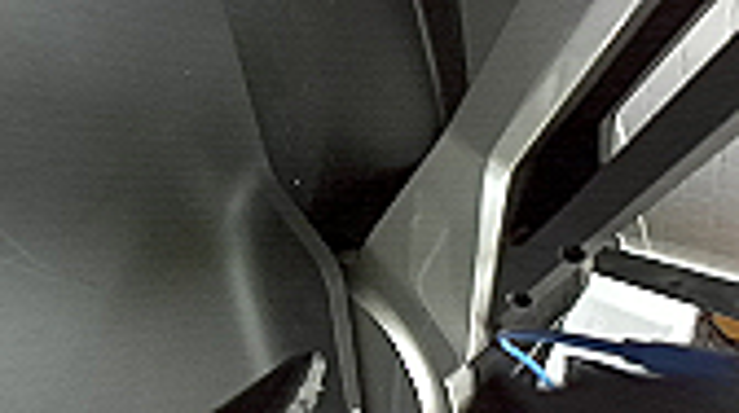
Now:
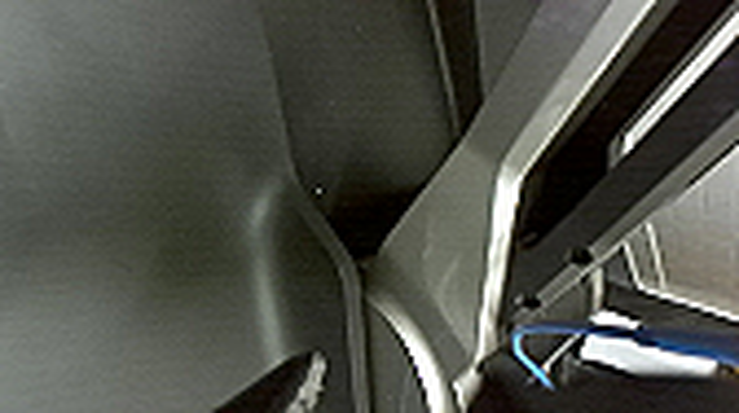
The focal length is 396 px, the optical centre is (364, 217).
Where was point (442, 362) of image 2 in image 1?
[432, 361]
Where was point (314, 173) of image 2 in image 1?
[290, 164]
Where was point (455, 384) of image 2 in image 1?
[446, 381]
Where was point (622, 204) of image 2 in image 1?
[617, 199]
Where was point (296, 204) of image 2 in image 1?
[272, 201]
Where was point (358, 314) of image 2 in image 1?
[344, 312]
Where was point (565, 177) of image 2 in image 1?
[554, 163]
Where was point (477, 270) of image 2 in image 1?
[465, 265]
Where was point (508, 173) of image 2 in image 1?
[496, 166]
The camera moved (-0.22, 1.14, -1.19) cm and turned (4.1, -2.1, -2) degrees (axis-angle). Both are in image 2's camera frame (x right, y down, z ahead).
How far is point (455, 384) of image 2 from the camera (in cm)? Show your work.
Match in image 1: (446, 381)
Lens distortion: small
Corrected for the turn = (446, 381) rotated by (-4.1, 2.1, 2) degrees = (458, 420)
Shift in y = 420 - 384 = 36 px
Pixels from centre = 420 - 217 = 203 px
Depth = (focal length * move down - pixels from centre * move ahead) / shift = (396 * 1.14 - 203 * (-1.19)) / 36 = (451.44 - (-241.57)) / 36 = 693.01 / 36 = 19.3 cm
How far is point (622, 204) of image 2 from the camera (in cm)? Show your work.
Match in image 1: (617, 199)
Lens distortion: small
Corrected for the turn = (617, 199) rotated by (-4.1, 2.1, 2) degrees = (638, 237)
Shift in y = 237 - 204 = 33 px
Pixels from centre = 237 - 217 = 20 px
Depth = (focal length * move down - pixels from centre * move ahead) / shift = (396 * 1.14 - 20 * (-1.19)) / 33 = (451.44 - (-23.8)) / 33 = 475.24 / 33 = 14.4 cm
